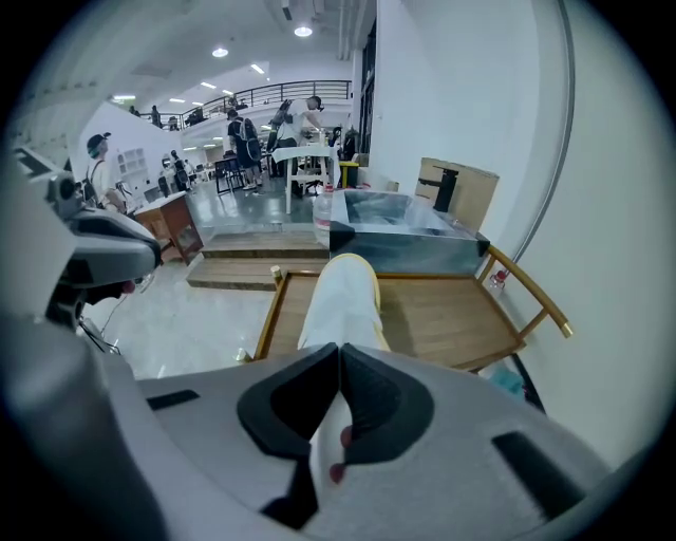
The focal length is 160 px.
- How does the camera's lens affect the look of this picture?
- Fisheye distortion with dark, rounded corners.
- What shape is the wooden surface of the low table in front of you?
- The wooden surface is rectangular.
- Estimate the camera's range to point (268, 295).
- Roughly 1.25 metres
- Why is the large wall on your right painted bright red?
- The wall on the right isn't red; it is white or pale grey.
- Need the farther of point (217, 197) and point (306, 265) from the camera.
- Point (217, 197)
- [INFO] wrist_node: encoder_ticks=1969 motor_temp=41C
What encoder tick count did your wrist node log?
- The wrist node logged 1969 encoder ticks.
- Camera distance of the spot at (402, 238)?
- Roughly 0.40 metres
